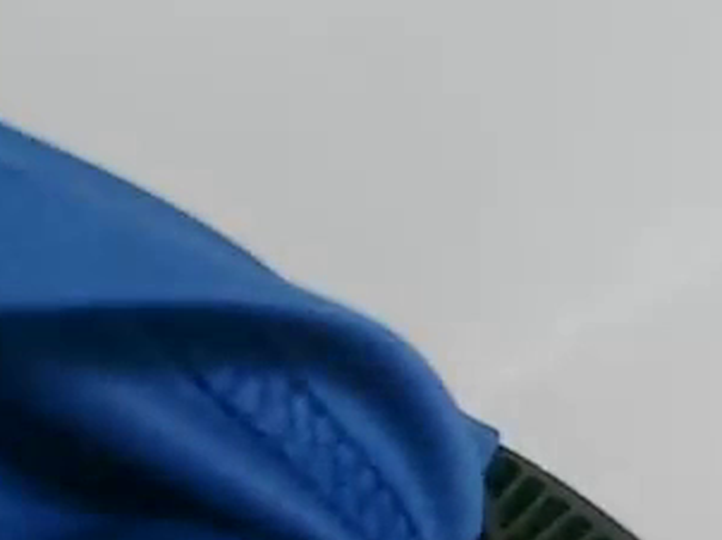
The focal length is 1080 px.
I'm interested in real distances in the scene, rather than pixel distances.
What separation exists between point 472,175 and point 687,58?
120 millimetres

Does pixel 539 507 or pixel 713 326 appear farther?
pixel 713 326

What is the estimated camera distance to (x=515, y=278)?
57.3 cm

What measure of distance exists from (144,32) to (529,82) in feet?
0.58

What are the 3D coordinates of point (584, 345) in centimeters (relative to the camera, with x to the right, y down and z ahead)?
(12.3, 4.2, 58.6)

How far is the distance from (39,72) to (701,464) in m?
0.36

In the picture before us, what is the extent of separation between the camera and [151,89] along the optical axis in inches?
19.67

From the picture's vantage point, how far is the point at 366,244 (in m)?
0.56

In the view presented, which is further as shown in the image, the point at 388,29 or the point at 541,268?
the point at 541,268

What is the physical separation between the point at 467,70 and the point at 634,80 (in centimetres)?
8.4

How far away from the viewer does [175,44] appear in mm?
488

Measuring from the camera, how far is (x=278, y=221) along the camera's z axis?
542mm

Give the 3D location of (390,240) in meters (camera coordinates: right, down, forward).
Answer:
(0.015, -0.015, 0.554)

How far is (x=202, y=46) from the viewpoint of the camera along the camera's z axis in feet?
1.61

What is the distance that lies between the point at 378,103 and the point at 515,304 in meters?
0.14

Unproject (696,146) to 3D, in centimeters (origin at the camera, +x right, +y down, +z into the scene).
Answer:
(17.2, -6.3, 53.6)

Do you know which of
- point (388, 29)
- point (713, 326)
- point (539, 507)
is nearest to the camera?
point (539, 507)

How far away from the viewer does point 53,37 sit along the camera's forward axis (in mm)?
481

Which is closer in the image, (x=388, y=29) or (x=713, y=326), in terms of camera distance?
(x=388, y=29)

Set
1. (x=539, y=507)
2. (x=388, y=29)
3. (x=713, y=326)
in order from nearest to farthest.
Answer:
1. (x=539, y=507)
2. (x=388, y=29)
3. (x=713, y=326)

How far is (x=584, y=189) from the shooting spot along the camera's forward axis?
54.5 centimetres

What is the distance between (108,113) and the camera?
50.4cm

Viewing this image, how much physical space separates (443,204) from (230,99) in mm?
117
